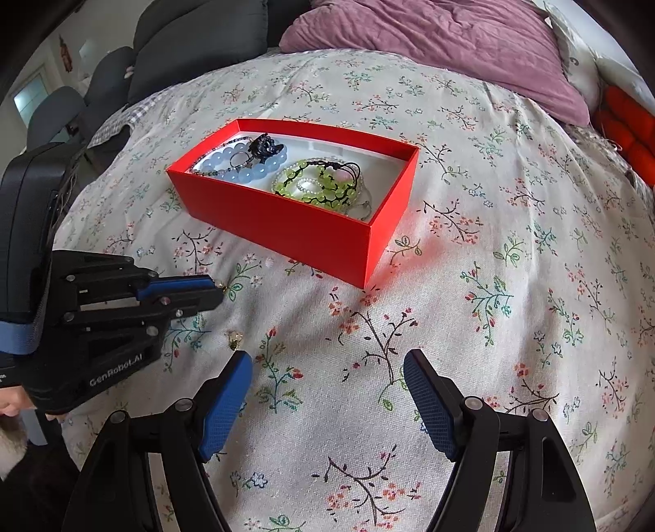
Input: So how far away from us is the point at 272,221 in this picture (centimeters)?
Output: About 15 centimeters from the camera.
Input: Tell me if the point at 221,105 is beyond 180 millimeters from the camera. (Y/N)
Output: Y
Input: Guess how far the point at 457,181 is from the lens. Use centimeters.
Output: 20 centimeters or so.
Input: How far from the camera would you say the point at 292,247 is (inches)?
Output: Somewhere near 6 inches.
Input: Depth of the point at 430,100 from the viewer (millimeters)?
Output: That's 259 millimeters.
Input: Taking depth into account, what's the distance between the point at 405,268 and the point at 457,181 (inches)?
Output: Estimated: 5 inches.
